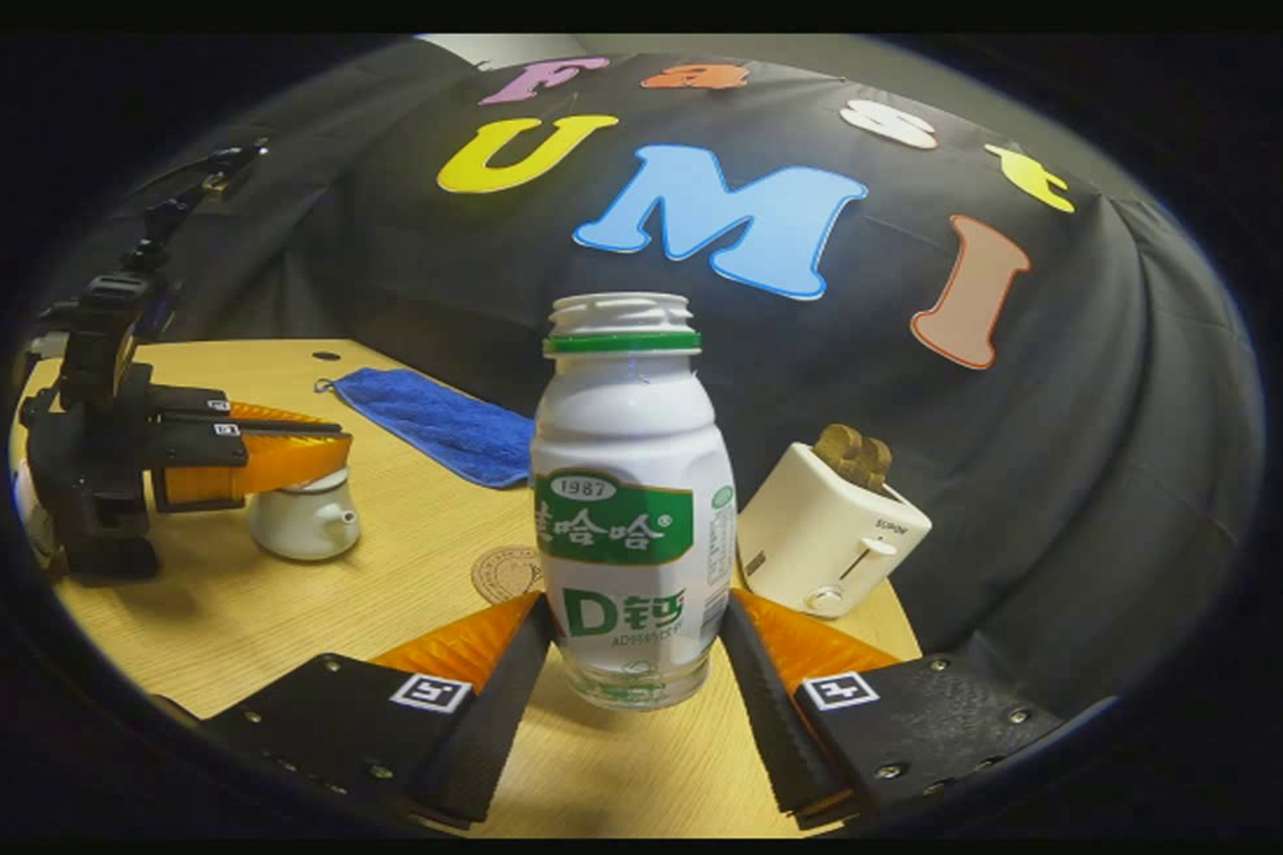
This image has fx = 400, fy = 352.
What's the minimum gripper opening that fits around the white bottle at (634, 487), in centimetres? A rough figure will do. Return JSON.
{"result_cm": 5}
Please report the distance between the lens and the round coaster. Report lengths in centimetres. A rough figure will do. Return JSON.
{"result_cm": 29}
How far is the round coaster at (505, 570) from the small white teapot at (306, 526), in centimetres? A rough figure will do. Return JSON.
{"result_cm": 15}
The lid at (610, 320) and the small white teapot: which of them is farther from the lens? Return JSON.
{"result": "small white teapot"}
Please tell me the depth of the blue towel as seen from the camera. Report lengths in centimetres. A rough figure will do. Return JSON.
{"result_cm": 45}
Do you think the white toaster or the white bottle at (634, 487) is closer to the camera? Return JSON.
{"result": "white bottle"}
